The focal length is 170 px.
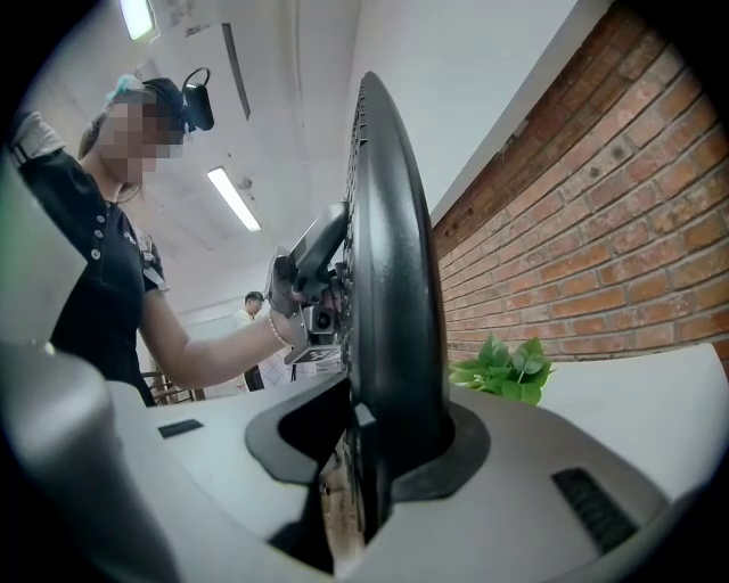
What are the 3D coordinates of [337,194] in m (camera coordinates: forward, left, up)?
(2.537, 0.493, 1.528)

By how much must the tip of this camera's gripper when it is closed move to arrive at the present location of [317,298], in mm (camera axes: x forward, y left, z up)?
(104, 57, 41)

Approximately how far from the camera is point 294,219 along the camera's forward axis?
2.772 metres

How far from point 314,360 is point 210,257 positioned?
158.17 inches

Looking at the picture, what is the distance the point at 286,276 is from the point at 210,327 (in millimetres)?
3735

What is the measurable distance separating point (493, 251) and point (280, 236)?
3.425 meters

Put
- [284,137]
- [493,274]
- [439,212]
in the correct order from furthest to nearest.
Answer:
[284,137] → [439,212] → [493,274]

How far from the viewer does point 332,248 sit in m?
0.162

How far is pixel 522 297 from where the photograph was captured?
0.478m

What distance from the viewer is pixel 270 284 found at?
198mm

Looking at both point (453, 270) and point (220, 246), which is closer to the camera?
point (453, 270)

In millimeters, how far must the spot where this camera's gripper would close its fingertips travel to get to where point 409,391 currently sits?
60

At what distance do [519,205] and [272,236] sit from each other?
3.532m

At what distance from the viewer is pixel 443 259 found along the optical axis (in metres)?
0.880

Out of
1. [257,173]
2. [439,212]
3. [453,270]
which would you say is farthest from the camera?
[257,173]

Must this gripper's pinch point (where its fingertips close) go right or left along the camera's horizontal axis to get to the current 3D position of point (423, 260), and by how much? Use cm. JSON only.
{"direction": "right", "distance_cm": 2.8}

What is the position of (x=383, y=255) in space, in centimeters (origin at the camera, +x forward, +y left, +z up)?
(6.7, -0.6, 1.3)

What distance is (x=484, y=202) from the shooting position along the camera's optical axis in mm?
538

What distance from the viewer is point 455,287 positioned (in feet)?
2.742

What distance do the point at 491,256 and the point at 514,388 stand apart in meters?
0.527

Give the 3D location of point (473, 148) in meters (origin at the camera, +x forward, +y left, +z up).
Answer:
(0.380, -0.311, 0.419)

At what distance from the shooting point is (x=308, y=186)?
2200mm

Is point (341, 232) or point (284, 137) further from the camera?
point (284, 137)

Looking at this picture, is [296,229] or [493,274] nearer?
[493,274]

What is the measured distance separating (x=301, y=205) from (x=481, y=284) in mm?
2777

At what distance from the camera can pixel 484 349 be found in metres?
0.286

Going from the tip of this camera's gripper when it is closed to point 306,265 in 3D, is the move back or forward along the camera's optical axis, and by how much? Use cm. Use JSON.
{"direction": "forward", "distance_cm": 7.2}
